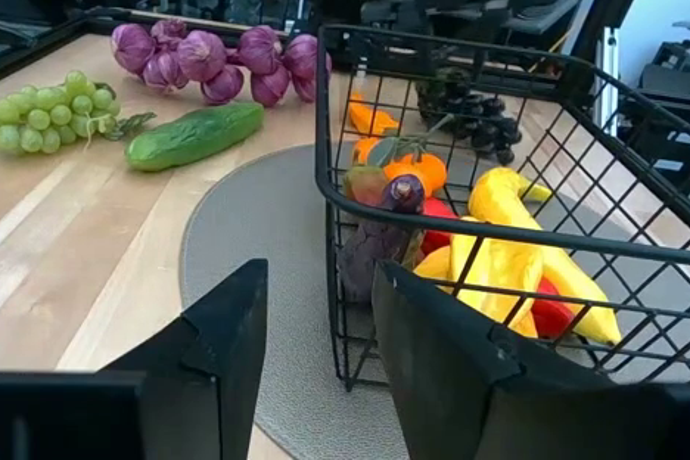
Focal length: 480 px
Along the approach direction, how far must the gripper still advance to reach the cucumber in centimetres? Answer: Something like 33.5 centimeters.
side-to-side offset of the cucumber from fingertips
Answer in centimetres. Answer: Best guess: 7.6 centimeters to the left.
Tell the distance of the fingers tips to the red pepper seen at x=552, y=314. Answer in centimetres. Answer: It's 22.3 centimeters.
the basket seen at x=647, y=273 less than 20 centimeters from the end effector fingertips Answer: No
